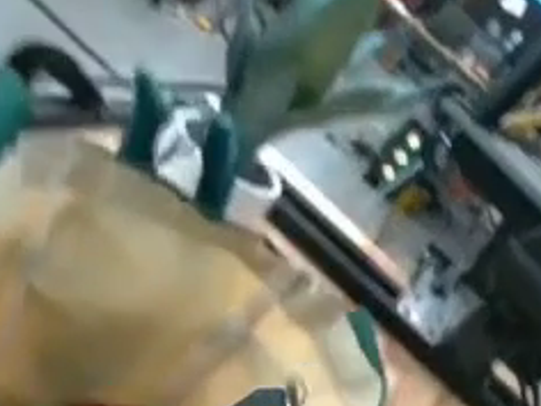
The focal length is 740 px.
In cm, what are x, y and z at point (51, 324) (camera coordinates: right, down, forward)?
(-8.2, 4.7, 29.0)

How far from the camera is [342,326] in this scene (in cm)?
25.6

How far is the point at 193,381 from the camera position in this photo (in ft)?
0.975

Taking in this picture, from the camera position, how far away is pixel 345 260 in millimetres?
720

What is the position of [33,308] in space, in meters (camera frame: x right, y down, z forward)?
(-0.087, 0.040, 0.284)

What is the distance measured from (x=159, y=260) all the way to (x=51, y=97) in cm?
34.8

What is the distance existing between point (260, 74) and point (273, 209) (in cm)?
24.3

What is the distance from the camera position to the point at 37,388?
30.2 centimetres

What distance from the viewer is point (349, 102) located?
1.722 feet

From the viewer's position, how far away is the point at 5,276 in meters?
0.269

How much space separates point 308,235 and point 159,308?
441 mm

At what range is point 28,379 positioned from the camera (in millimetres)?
300

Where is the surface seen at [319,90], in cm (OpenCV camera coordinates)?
(3.4, -7.3, 50.3)

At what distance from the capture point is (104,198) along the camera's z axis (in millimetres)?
270

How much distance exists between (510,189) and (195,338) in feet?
2.749

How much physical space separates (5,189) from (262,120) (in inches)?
11.17

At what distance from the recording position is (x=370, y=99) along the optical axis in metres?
0.533
